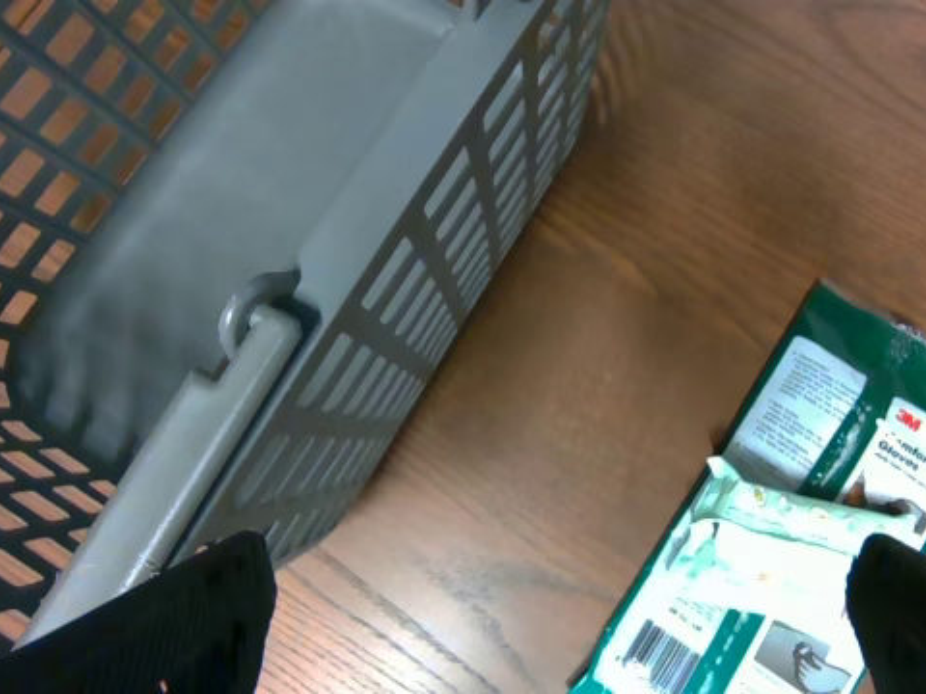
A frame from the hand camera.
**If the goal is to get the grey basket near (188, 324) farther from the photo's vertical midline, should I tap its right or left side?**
Right.

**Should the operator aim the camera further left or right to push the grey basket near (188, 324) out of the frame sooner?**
Right.

